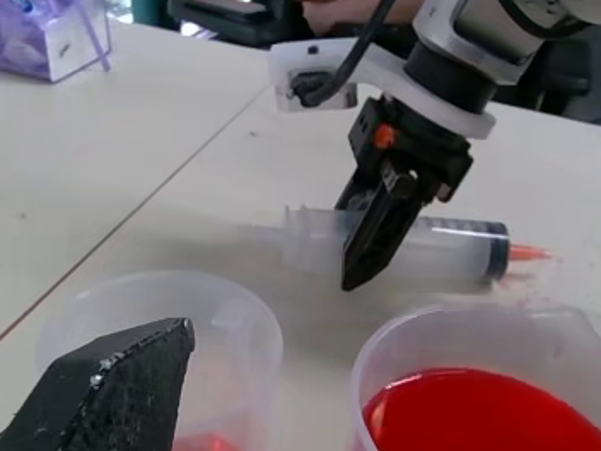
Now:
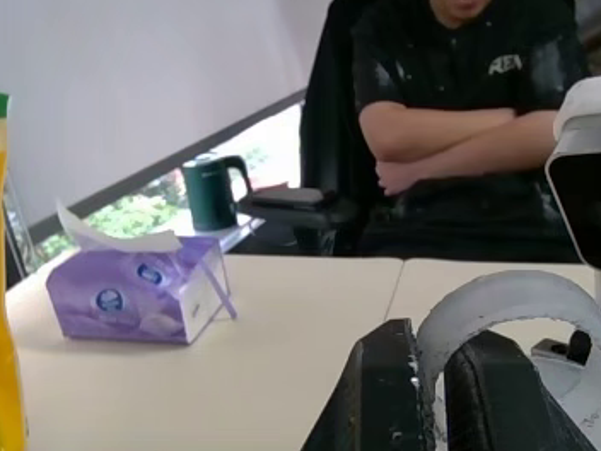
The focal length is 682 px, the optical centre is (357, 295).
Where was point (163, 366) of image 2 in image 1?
[20, 96]
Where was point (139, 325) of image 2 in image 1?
[2, 51]
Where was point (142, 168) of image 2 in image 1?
out of view
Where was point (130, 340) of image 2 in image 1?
out of view
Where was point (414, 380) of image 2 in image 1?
on the gripper
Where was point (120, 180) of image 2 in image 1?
out of view
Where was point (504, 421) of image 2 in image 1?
on the gripper
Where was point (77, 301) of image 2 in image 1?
out of view
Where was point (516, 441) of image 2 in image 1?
on the gripper
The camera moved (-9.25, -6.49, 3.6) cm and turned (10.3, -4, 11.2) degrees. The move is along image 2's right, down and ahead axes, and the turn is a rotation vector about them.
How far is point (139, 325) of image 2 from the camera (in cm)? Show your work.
Match in image 1: (2, 51)
Lens distortion: small
With the camera's turn undone = (2, 51) rotated by (-10.3, 4, -11.2) degrees = (46, 250)
Shift in x = 46 - 139 = -93 px
Pixels from centre = 46 - 357 = -311 px
Depth = (focal length · move right - pixels from centre · move ahead) / shift = (682 · (-9.25) - (-311) · 3.6) / (-93) = (-6308.5 - (-1119.6)) / (-93) = -5188.9 / (-93) = 55.8 cm
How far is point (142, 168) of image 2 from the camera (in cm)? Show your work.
Match in image 1: out of view, so can't triangulate
Depth ≈ 118.1 cm
